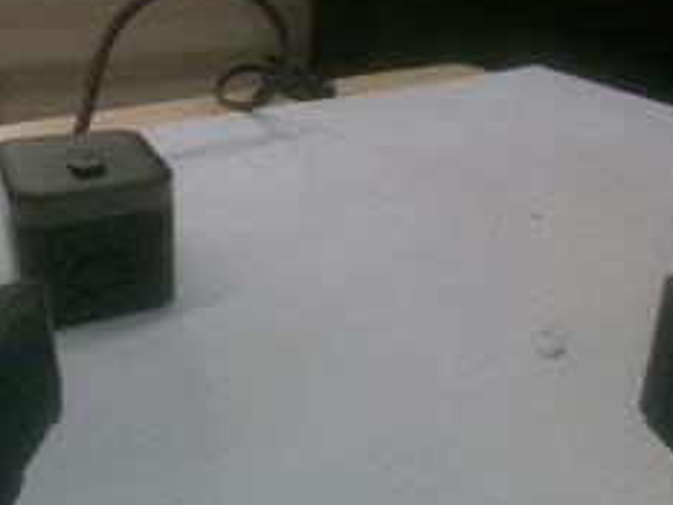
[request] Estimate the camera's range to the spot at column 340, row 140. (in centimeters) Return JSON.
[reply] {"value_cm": 44.5}
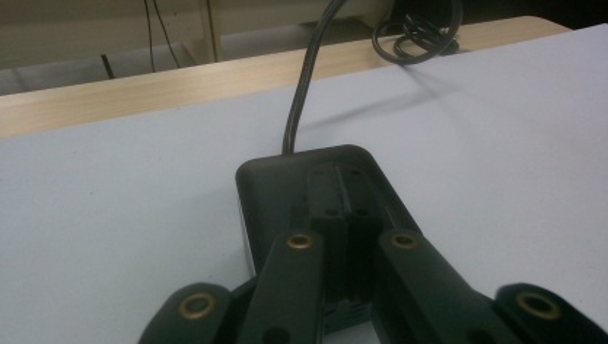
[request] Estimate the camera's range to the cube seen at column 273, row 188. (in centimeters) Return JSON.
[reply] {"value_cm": 10.3}
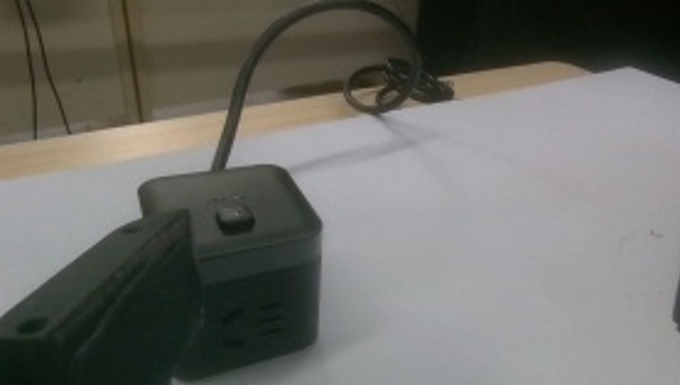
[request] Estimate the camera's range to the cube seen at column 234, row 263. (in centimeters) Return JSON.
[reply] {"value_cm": 18.4}
